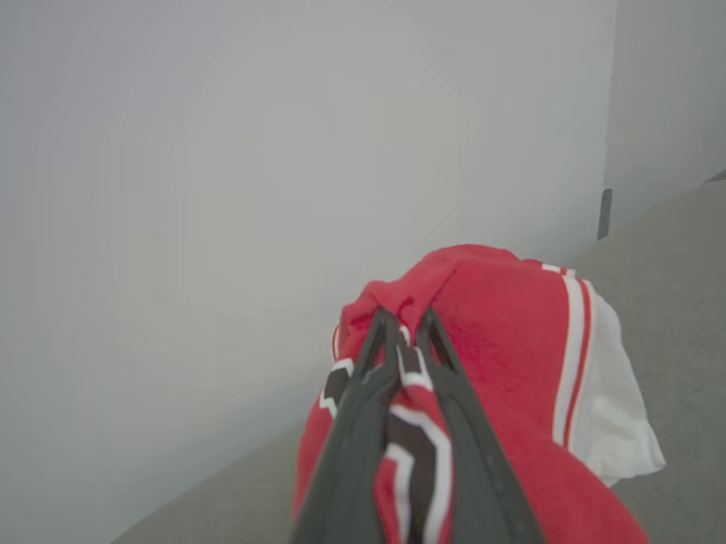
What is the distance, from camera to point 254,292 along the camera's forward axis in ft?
1.656

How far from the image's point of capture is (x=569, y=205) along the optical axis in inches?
24.60

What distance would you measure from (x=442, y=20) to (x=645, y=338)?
0.429 m

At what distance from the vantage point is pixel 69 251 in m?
0.407

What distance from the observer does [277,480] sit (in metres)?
0.402

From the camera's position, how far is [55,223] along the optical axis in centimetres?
39.1

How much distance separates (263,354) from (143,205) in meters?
0.256

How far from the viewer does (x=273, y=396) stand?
60.9cm

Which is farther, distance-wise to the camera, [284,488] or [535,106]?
[535,106]

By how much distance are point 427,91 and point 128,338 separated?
469 millimetres

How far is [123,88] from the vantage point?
355mm

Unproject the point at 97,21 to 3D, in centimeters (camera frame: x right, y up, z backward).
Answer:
(-22.6, 21.4, -32.7)

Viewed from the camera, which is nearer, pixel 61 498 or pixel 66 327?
pixel 66 327

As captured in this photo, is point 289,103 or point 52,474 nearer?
point 289,103

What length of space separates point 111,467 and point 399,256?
0.513m

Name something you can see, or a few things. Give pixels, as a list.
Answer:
- garment (508,341)

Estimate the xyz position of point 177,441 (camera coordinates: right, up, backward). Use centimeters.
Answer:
(-27.3, -25.2, -58.6)

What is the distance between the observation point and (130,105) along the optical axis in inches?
14.30
